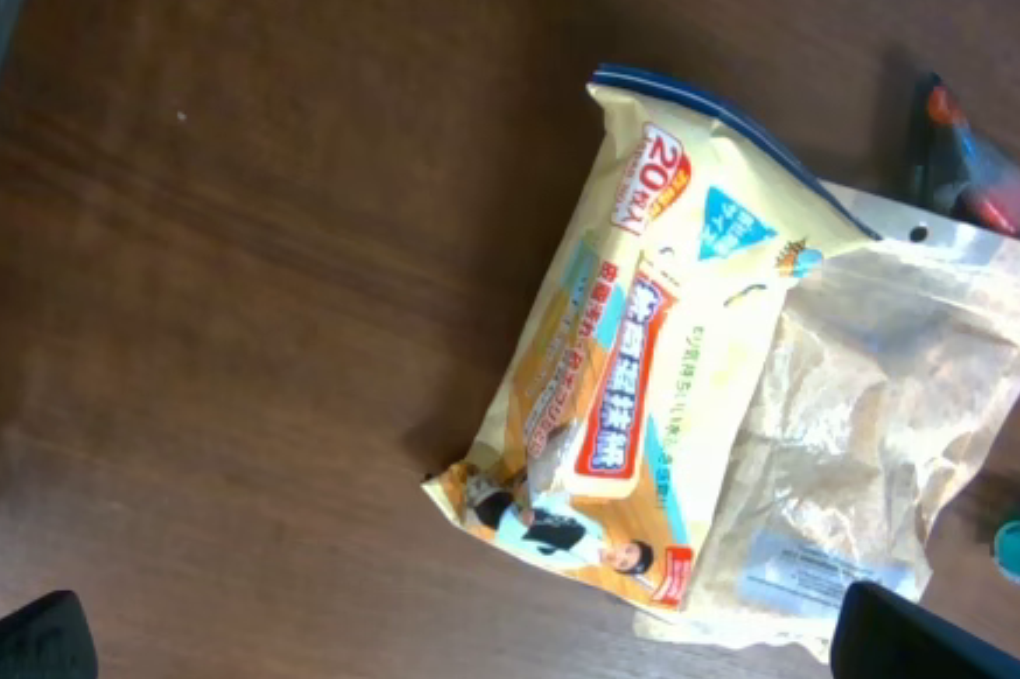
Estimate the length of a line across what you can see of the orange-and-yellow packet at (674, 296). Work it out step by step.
Physical span ~ 19.3 cm
Edges: (561, 573), (747, 119)
Apparent span = sqrt((747 - 561)**2 + (573 - 119)**2) = 491 px
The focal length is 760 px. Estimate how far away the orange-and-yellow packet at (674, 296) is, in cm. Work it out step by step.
Depth = focal length * physical span / apparent span = 760 * 19.3 / 491 = 29.9 cm
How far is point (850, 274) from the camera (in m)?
0.342
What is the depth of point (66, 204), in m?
0.302
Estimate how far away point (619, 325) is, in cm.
29.7
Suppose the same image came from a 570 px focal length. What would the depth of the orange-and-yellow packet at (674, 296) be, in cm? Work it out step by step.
Depth = focal length * physical span / apparent span = 570 * 19.3 / 491 = 22.4 cm
